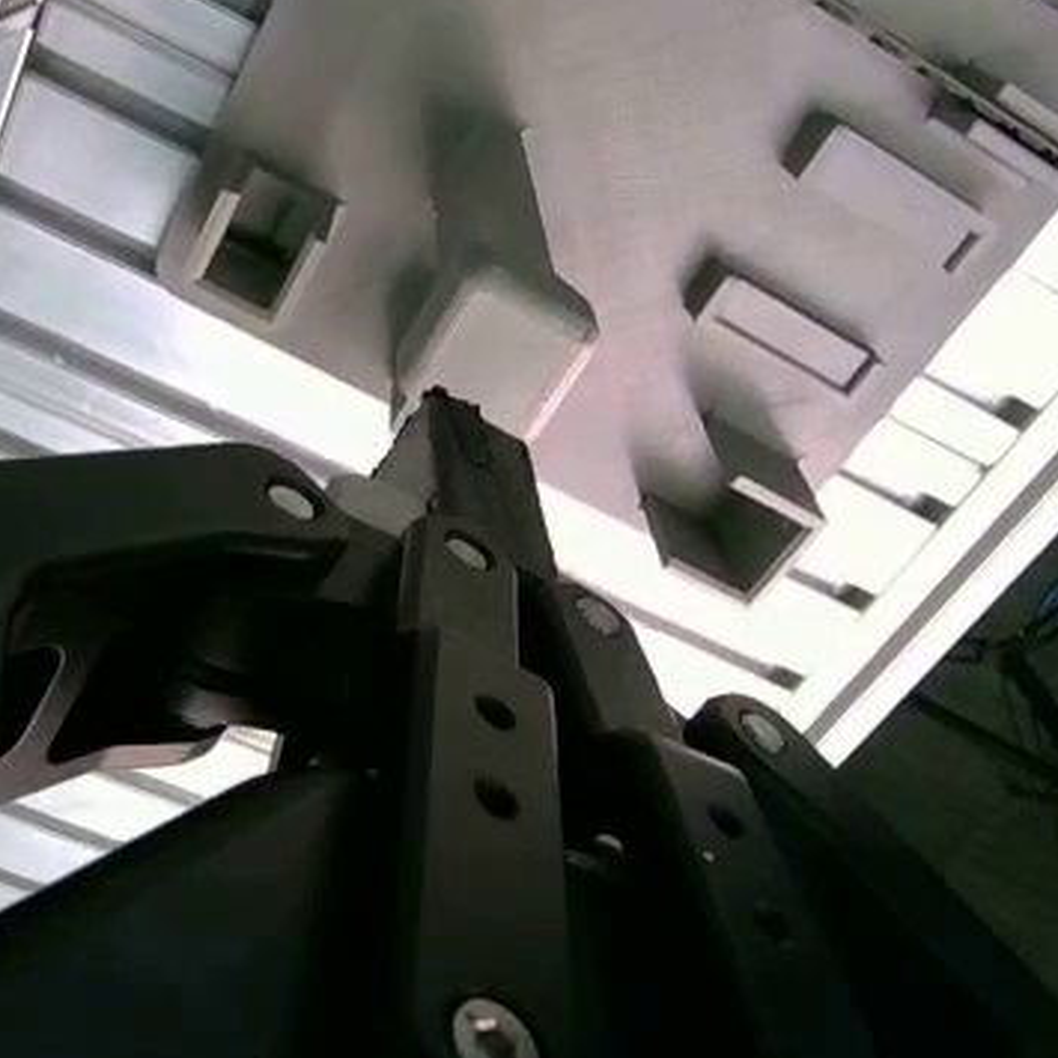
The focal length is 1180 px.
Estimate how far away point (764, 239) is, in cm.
33.7
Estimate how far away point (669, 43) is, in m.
0.311
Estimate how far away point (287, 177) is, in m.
0.334
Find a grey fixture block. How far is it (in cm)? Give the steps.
Location: (832, 159)
Edge pixels: (797, 139), (979, 247)
Apparent size = sqrt((979 - 797)^2 + (247 - 139)^2) = 212 px
Physical size ≈ 6.0 cm
Distance = focal length * physical size / apparent size = 1180 * 6.0 / 212 = 33.4 cm
